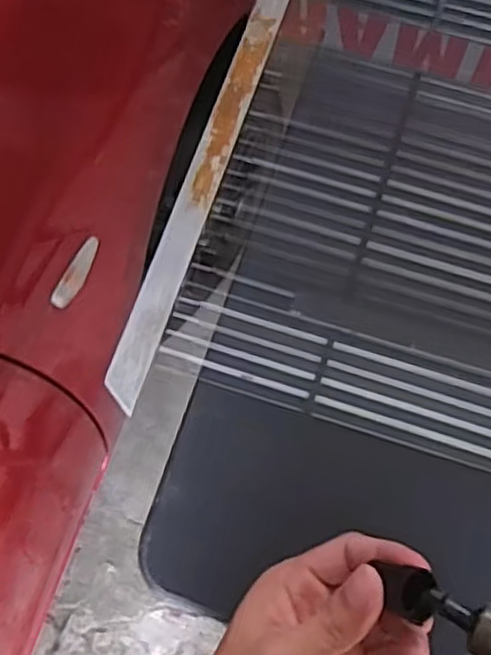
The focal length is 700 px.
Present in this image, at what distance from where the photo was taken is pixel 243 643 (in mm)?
336

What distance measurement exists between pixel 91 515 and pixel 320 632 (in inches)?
44.60

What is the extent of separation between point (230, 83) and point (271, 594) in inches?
22.68

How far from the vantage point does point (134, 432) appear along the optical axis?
1.397 meters

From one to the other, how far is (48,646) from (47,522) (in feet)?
1.335

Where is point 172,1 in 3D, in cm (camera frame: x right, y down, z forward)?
(-10.9, -49.0, 102.2)

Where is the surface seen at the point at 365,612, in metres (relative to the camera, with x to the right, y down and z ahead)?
(0.052, 0.122, 0.315)

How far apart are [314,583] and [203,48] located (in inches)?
34.42

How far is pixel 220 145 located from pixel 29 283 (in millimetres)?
264

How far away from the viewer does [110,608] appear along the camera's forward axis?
1352 mm

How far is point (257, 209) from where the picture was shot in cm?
294.5

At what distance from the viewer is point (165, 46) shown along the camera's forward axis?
0.983m

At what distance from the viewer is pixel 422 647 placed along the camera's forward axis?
0.326 m

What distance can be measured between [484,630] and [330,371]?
234.5cm

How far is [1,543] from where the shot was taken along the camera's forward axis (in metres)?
0.961

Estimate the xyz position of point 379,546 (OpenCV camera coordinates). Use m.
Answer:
(0.065, 0.105, 0.350)

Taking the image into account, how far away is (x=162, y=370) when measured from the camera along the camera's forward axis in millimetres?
1389

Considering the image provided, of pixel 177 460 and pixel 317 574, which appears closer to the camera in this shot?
pixel 317 574

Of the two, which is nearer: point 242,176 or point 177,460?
point 177,460

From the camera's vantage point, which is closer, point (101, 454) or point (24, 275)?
point (24, 275)

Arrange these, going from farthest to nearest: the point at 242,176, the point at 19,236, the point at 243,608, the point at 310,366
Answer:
the point at 242,176, the point at 310,366, the point at 19,236, the point at 243,608

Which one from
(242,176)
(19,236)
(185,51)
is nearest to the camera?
(19,236)

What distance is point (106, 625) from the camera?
1345mm
